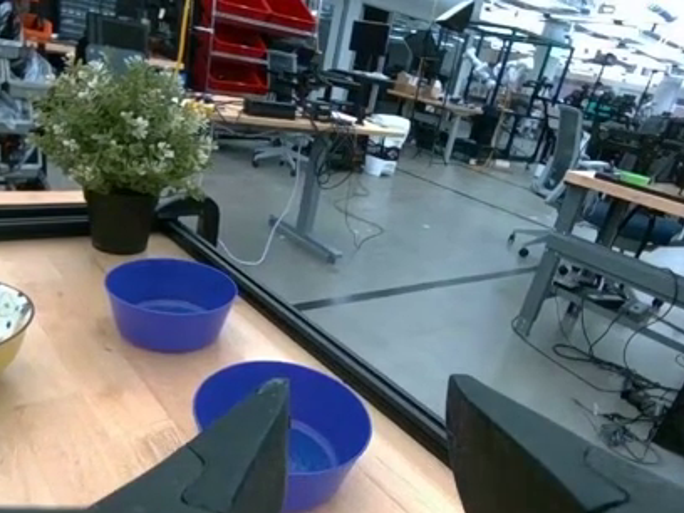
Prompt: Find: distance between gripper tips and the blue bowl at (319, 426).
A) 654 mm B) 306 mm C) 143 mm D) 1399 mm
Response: B) 306 mm

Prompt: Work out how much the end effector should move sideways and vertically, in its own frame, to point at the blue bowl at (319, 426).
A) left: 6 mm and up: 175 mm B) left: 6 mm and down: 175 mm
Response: B) left: 6 mm and down: 175 mm

